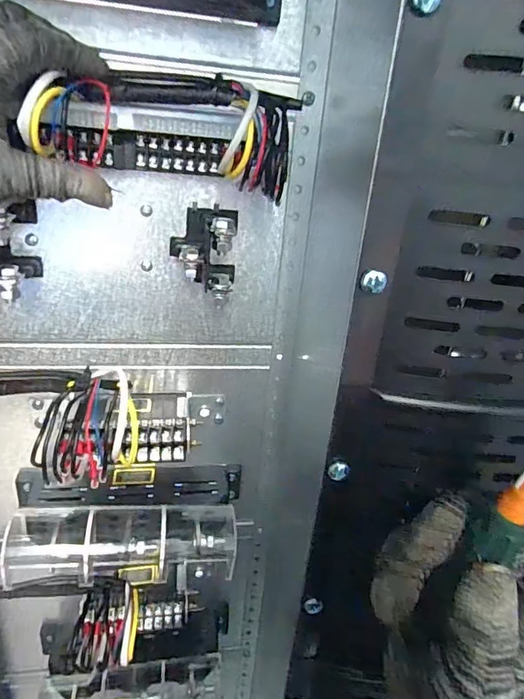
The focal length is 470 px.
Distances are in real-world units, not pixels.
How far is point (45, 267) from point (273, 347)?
0.619 feet

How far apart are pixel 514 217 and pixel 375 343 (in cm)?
7.5

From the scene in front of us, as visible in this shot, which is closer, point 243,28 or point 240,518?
point 243,28

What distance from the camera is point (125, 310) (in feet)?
1.21

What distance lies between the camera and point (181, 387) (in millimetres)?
410

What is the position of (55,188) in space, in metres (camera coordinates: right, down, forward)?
(-0.117, -0.092, 0.265)

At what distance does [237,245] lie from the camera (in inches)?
14.32

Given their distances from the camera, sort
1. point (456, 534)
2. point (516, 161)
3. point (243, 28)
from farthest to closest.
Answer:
1. point (243, 28)
2. point (456, 534)
3. point (516, 161)

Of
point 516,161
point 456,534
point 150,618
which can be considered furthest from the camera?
point 150,618

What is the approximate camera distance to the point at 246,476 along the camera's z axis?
1.509 ft

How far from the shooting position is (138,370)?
39.3cm

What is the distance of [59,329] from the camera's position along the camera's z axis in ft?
1.20

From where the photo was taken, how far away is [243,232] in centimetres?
36.0

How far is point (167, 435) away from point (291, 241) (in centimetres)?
18.2

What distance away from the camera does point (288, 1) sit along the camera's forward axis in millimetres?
303

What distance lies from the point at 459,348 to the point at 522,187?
0.232 feet

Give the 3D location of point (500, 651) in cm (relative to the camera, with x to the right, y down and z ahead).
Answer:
(9.1, 11.5, 17.8)

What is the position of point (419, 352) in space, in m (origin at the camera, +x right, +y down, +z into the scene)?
(0.073, 0.001, 0.215)

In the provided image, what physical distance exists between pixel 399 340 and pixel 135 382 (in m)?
0.25

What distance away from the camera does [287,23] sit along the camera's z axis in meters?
0.31

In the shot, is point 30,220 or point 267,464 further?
point 267,464

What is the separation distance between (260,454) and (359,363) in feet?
0.85

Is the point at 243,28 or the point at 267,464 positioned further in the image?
the point at 267,464
